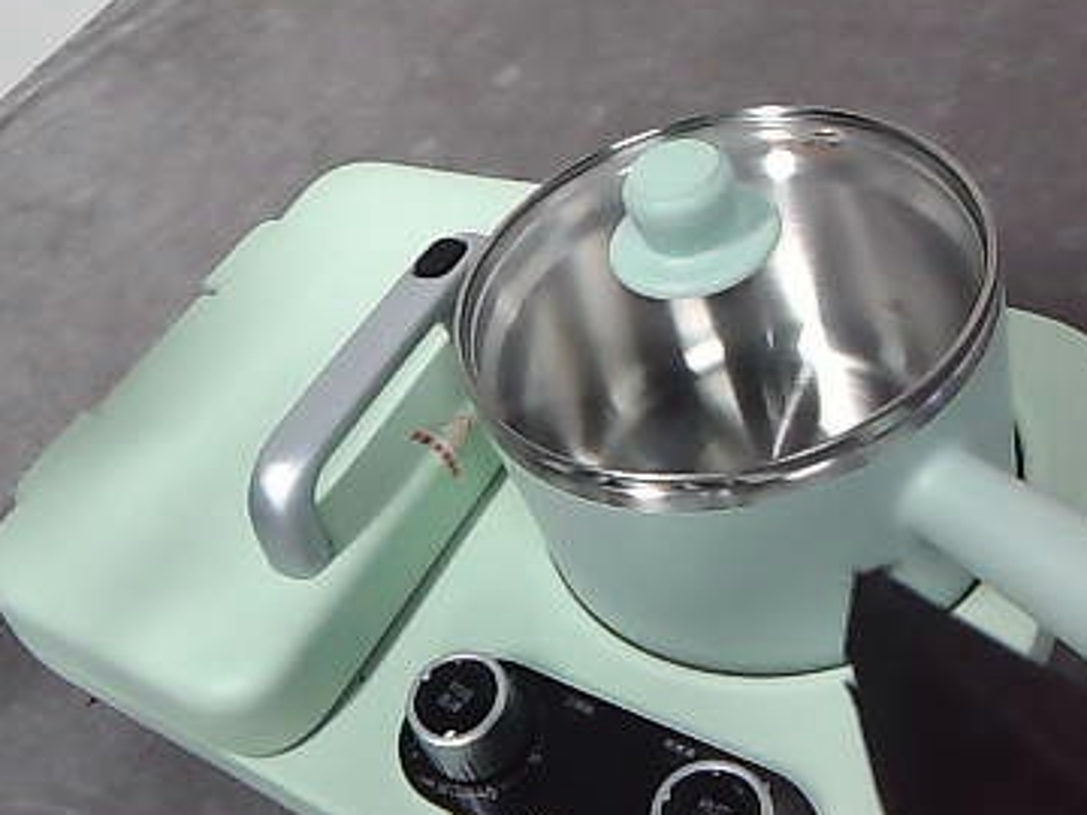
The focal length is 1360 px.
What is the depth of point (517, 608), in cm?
45.0
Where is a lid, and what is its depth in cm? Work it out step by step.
Pixel: (753, 291)
Opposite edges: (474, 391), (987, 220)
Size in pixels = √((987 - 474)² + (391 - 220)²) = 541 px
Actual size ≈ 15.2 cm
Distance from the camera = focal length × actual size / size in pixels = 1360 × 15.2 / 541 = 38.2 cm
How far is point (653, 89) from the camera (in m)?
0.73
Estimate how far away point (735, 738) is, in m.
0.39
